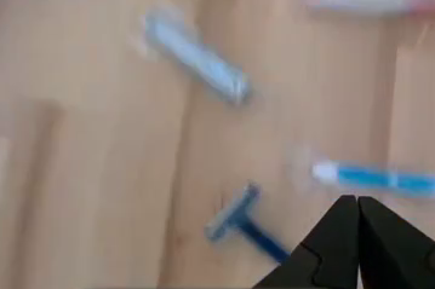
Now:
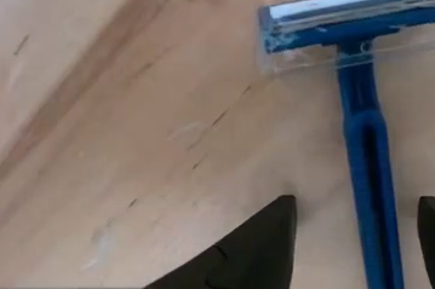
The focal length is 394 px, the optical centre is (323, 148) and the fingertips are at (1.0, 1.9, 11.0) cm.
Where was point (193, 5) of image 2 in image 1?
[181, 243]
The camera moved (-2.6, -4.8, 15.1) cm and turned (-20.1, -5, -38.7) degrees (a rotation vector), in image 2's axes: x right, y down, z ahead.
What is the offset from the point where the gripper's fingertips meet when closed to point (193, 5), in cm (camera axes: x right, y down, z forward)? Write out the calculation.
In image 1: (181, 243)
Lens distortion: small
With the camera's turn undone = (181, 243) rotated by (20.1, 5, 38.7) degrees = (232, 15)
Parallax in x = 232 - 193 = 39 px
Pixels from centre = 232 - 323 = -91 px
Depth = (focal length * move right - pixels from centre * move ahead) / parallax = (394 * (-2.6) - (-91) * 15.1) / 39 = (-1024.4 - (-1374.1)) / 39 = 349.7 / 39 = 9.0 cm
Right of the camera = (x - centre x) * depth / focal length = (193 - 323) * 9.0 / 394 = -3.0 cm
Down from the camera = (y - centre y) * depth / focal length = (5 - 148) * 9.0 / 394 = -3.3 cm
Offset = (right, down, depth) - fingertips = (-3.0, -3.3, 9.0) - (1.0, 1.9, 11.0) = (-4.0, -5.2, -2.0) cm
Between the fingers? no
